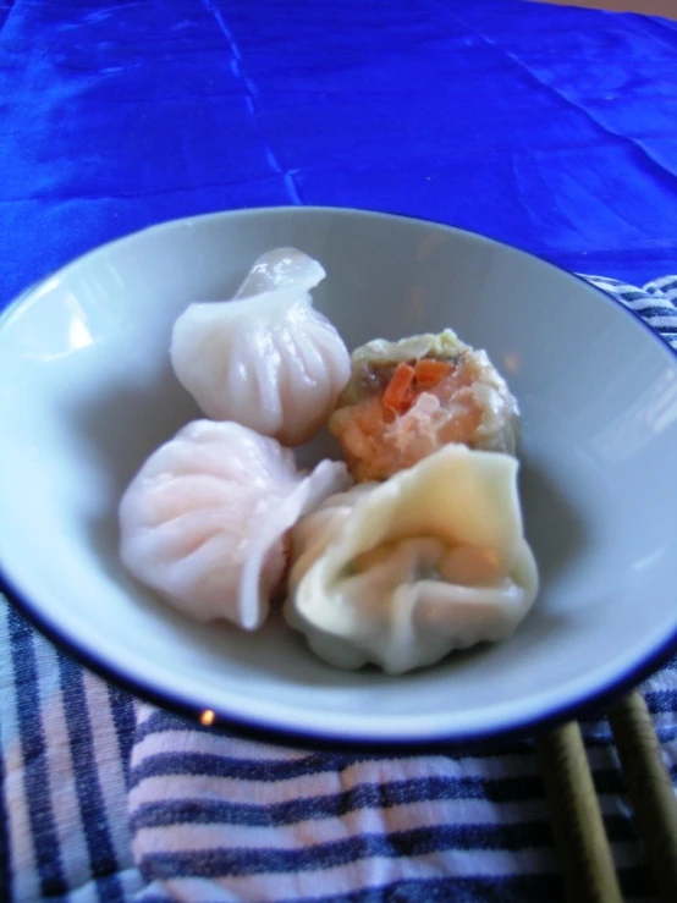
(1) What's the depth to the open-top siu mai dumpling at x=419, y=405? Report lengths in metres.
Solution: Roughly 0.287 metres
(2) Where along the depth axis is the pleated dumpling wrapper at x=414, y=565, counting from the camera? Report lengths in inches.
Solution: Roughly 9.8 inches
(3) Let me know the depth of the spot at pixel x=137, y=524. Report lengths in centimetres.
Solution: Roughly 24.9 centimetres
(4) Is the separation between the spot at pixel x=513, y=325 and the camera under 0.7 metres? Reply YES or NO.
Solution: YES
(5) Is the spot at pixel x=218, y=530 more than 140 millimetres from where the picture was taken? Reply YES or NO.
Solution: YES
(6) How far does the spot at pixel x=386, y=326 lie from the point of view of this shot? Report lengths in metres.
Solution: Roughly 0.320 metres
